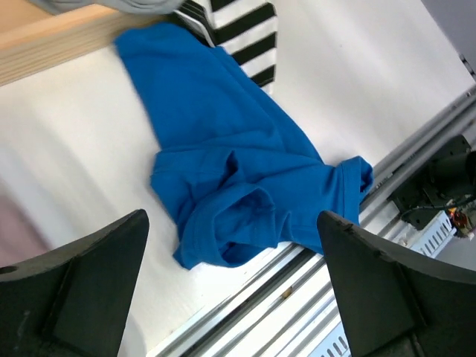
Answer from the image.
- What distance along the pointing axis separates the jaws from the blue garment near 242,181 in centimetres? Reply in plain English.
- Estimated 12.8 centimeters.
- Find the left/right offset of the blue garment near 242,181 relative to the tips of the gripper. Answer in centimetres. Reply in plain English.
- Looks like 0.4 centimeters right.
